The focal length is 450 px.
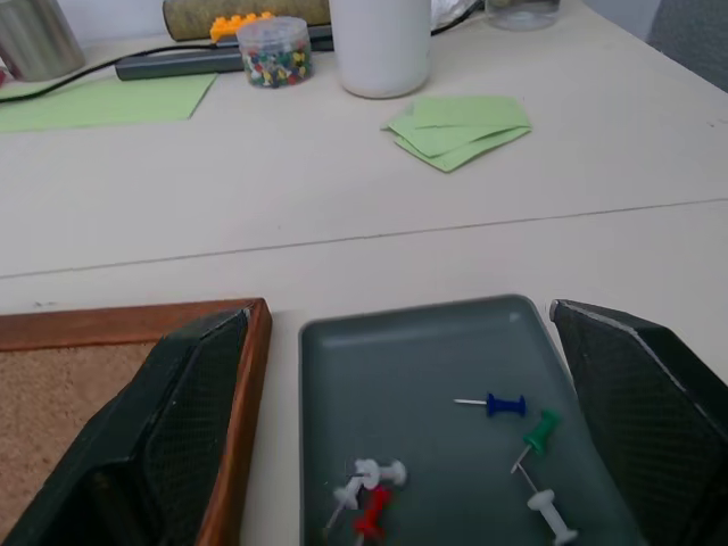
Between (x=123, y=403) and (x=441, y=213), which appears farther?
(x=441, y=213)

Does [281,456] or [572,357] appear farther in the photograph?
[281,456]

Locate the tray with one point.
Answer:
[432,354]

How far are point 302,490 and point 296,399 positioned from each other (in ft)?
0.131

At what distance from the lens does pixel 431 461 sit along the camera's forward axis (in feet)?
0.501

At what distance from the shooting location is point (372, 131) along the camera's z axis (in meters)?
0.333

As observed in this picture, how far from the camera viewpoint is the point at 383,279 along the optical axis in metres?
0.221

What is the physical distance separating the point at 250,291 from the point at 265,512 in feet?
0.339

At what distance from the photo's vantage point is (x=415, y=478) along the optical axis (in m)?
0.149

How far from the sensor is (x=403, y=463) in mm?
152

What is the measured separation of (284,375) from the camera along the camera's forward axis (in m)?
0.184

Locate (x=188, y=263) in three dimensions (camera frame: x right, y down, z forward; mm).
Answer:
(-91, -6, 239)

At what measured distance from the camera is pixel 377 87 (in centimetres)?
36.1

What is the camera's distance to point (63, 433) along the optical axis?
15.6cm

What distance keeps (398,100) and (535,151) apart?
0.125 m

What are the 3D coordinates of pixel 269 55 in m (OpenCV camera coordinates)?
(-0.077, -0.190, 0.386)

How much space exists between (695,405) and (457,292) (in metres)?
0.151

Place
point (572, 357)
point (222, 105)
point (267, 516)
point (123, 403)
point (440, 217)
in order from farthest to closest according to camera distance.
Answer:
1. point (222, 105)
2. point (440, 217)
3. point (267, 516)
4. point (572, 357)
5. point (123, 403)
